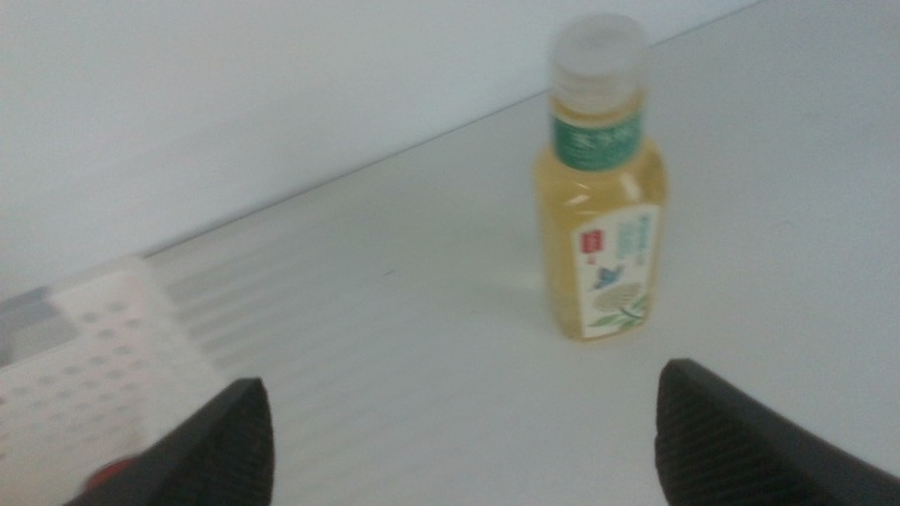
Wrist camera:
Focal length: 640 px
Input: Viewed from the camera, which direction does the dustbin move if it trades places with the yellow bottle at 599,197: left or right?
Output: Right
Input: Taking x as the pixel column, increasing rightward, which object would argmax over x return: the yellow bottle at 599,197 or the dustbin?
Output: The yellow bottle
